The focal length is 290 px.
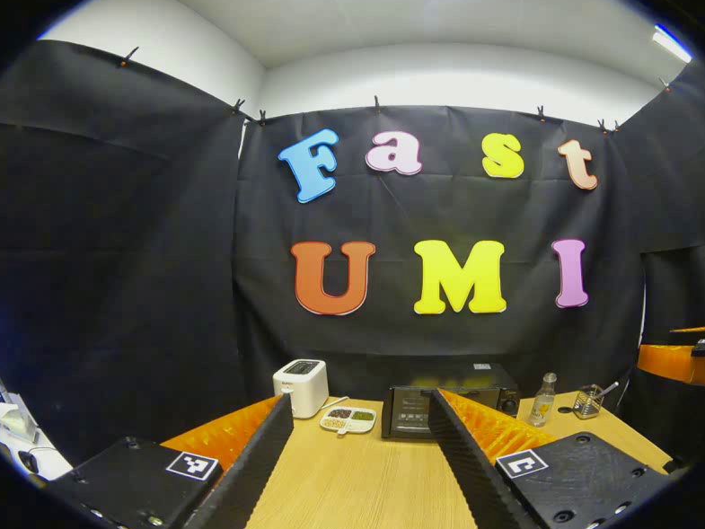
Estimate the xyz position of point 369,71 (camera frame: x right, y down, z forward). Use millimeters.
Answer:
(84, -1306, 1336)

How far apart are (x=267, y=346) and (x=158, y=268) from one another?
1.662 ft

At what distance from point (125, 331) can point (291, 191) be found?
0.833m

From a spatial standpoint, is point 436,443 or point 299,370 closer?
point 436,443

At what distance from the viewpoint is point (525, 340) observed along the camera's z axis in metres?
0.840

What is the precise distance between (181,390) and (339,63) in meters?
2.103

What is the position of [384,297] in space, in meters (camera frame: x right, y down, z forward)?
(0.110, 0.128, 0.962)

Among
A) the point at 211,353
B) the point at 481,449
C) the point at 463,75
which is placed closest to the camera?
the point at 481,449

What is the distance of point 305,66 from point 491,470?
216.4 cm

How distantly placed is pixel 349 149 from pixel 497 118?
68.7 cm

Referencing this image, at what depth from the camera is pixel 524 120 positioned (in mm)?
971

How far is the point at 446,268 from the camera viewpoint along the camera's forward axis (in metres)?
0.948

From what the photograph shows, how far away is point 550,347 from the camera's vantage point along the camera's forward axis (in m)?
0.816

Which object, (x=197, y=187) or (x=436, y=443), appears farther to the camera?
(x=197, y=187)

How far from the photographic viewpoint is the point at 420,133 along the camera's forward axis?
3.430ft

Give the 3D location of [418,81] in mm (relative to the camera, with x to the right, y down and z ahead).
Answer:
(326, -1092, 1180)

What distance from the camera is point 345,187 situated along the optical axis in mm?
1056

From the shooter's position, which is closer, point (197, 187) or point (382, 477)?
point (382, 477)

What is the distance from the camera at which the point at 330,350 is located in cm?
95.1

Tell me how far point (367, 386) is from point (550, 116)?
162.4 cm

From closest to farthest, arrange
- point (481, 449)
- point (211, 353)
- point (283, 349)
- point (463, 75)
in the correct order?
point (481, 449) → point (211, 353) → point (283, 349) → point (463, 75)

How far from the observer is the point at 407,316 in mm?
938

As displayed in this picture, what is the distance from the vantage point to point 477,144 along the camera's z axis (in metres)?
0.996
